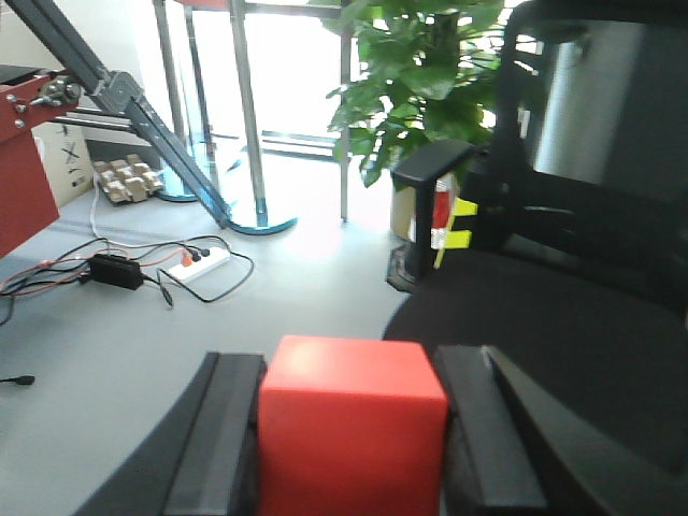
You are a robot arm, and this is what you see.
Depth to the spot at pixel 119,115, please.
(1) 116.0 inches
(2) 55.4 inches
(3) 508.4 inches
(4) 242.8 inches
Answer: 2
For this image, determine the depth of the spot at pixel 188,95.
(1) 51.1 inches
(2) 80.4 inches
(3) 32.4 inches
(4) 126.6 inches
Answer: 2
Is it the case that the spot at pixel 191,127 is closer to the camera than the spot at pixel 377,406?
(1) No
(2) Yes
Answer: 1
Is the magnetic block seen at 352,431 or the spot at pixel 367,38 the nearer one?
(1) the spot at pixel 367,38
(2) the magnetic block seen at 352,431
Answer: 2
